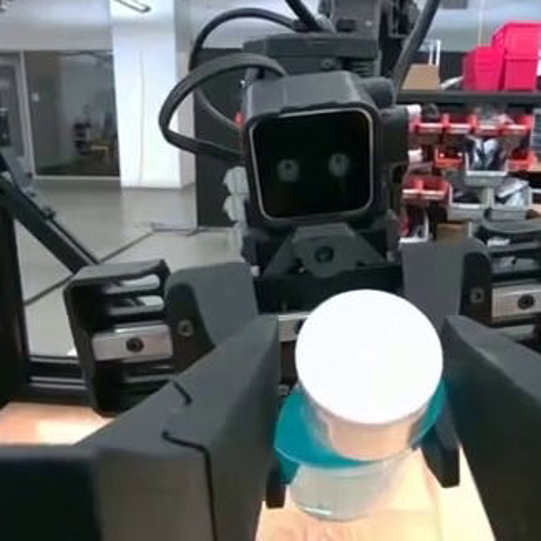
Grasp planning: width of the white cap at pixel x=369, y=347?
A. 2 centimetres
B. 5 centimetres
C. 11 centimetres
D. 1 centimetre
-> A.
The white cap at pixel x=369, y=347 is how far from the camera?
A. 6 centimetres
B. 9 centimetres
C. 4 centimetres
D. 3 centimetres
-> B.
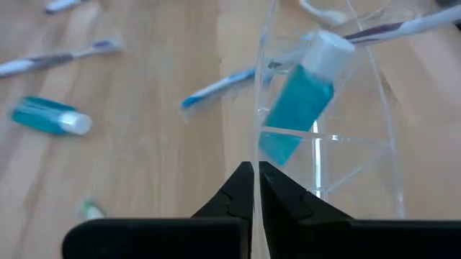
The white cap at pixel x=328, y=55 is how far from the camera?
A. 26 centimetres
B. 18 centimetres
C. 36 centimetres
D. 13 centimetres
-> D.
